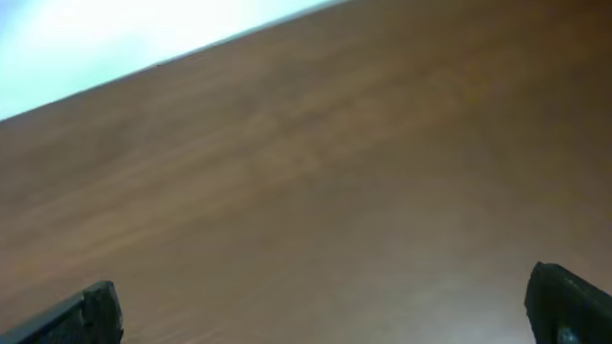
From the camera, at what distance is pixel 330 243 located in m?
0.33

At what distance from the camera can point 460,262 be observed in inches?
12.97

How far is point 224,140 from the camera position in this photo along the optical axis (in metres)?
0.34

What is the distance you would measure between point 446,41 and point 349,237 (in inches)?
8.40

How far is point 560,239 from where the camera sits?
13.25 inches

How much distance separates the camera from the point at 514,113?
0.36m

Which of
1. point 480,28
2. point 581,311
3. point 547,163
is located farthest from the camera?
point 480,28

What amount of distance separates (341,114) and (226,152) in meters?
0.11

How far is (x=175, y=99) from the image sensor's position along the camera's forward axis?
0.35 m

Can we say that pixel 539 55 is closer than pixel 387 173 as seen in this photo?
No

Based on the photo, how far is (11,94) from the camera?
314 millimetres

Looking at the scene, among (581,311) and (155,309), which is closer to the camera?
(581,311)

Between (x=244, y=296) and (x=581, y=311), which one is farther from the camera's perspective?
(x=244, y=296)

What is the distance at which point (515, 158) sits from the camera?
1.149 feet

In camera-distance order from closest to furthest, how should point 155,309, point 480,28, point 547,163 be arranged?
point 155,309 < point 547,163 < point 480,28

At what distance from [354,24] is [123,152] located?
24.8 centimetres

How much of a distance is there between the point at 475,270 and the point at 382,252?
81 millimetres

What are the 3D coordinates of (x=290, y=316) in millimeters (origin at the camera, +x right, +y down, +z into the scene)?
(-13, 118, 316)

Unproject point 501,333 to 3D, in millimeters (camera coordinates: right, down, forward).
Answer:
(162, 135, 319)

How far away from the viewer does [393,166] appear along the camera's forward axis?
344 mm

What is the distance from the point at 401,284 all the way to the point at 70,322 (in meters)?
0.28

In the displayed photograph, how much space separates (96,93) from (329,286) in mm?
273

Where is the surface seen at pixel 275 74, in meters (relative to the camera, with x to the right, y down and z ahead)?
(-0.029, -0.091, 0.357)
